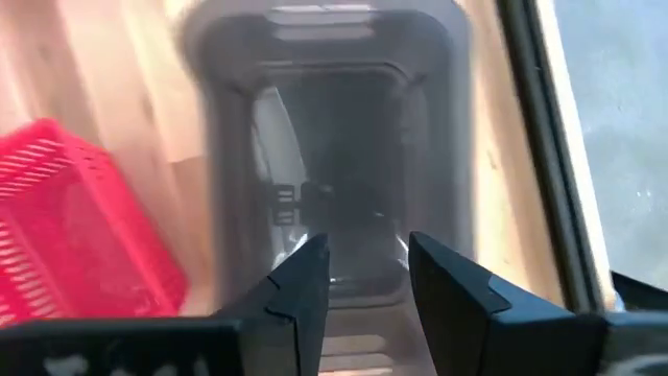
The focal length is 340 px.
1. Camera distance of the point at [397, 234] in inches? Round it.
11 inches or so.
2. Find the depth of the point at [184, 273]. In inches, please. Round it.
I'd estimate 10 inches.
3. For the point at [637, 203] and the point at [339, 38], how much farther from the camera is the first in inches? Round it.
Something like 39 inches.
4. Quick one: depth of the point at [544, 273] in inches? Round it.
The depth is 11 inches.
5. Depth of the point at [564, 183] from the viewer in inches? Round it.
Its depth is about 10 inches.
